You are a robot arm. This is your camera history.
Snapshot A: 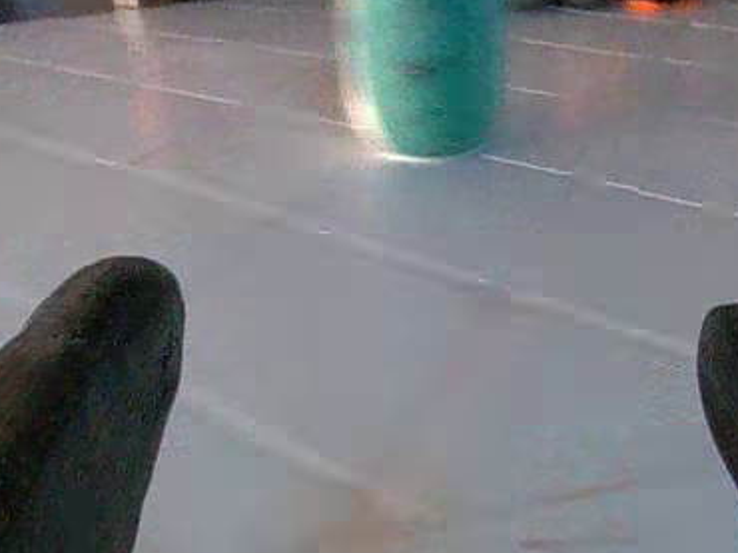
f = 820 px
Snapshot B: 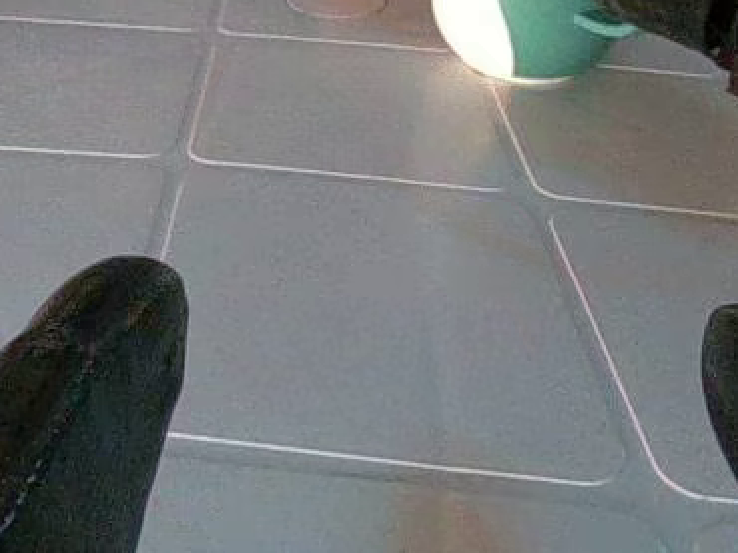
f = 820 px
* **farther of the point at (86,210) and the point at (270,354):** the point at (86,210)
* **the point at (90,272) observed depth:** 9.2 cm
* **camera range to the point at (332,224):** 22.4 cm
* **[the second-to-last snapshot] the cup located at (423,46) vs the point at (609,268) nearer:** the point at (609,268)
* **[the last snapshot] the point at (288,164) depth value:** 25.0 cm
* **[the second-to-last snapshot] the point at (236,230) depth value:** 35.9 cm
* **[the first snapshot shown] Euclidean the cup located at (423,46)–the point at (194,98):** 21.2 cm
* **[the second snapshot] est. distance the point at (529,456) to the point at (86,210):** 13.9 cm
